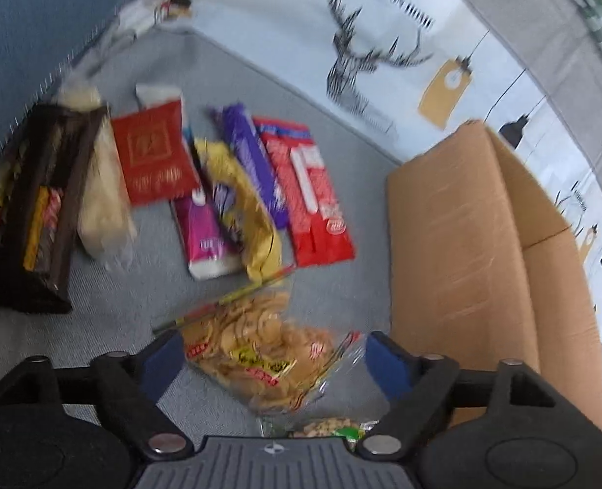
Depth ordering question: the dark tray @ x=39, y=211 in front of the pale bag @ x=103, y=196 relative to the camera? True or false?
Answer:
true
Between the yellow pack @ x=243, y=211 and the red square packet @ x=152, y=154, what's the distance (centimetres)?
Answer:
7.4cm
Say which is nearer to the lens: the deer-print cover @ x=385, y=54 or the yellow pack @ x=243, y=211.
Answer:
the yellow pack
Camera distance of pixel x=568, y=117 (centimetres)?
Answer:
54.6cm
